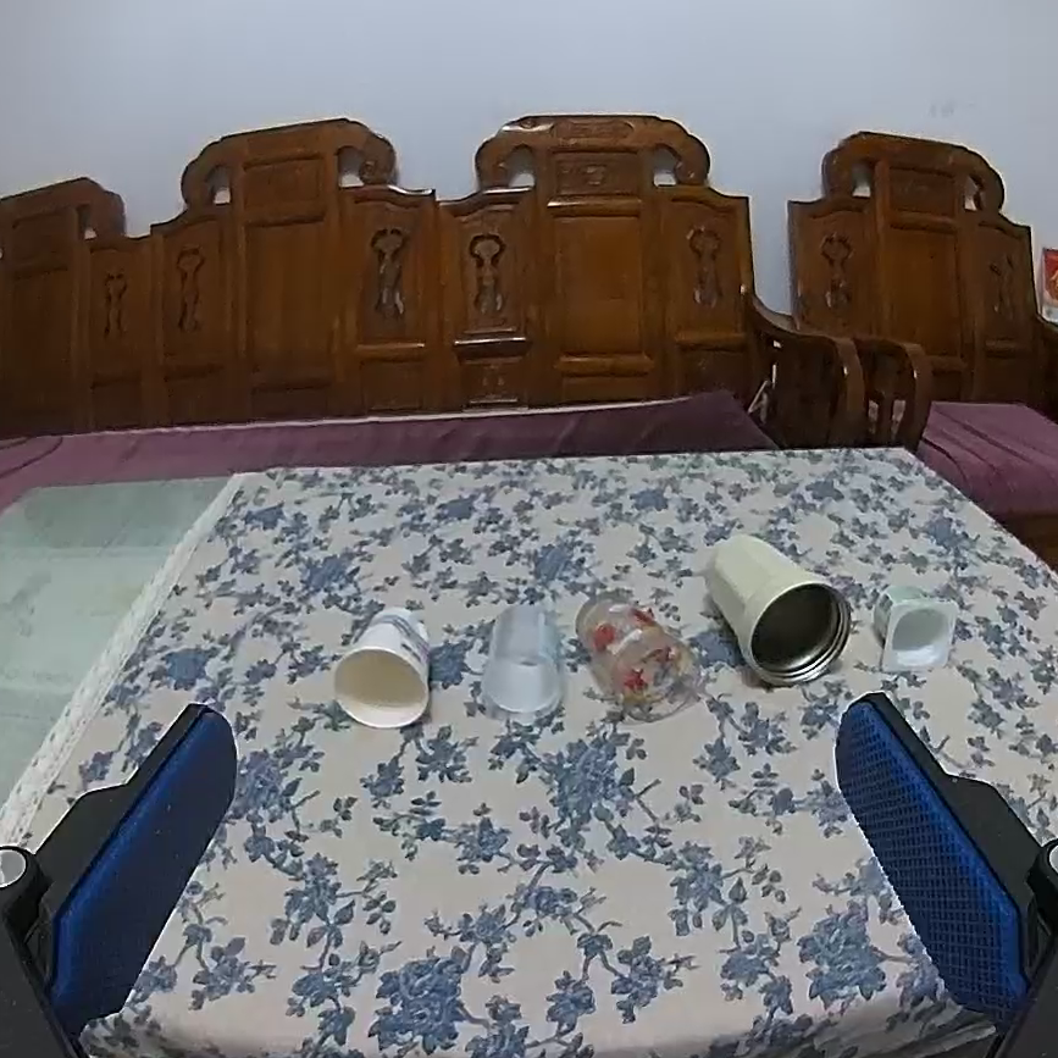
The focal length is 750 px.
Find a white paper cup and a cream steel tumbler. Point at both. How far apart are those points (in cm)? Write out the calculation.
White paper cup: at (385, 668), depth ~ 52.3 cm
Cream steel tumbler: at (779, 607), depth ~ 57.9 cm
Difference across the image ~ 30.6 cm
Depth difference = 57.9 - 52.3 = 5.6 cm
Straight-line distance = sqrt(difference across the image**2 + depth difference**2) = sqrt(30.6**2 + 5.6**2) = 31.1 cm
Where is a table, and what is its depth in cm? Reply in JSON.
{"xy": [40, 594], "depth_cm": 70.9}
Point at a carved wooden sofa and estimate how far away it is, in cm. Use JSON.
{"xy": [419, 302], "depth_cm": 160.7}
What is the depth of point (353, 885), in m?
0.398
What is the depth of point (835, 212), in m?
1.580
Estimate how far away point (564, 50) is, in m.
1.480
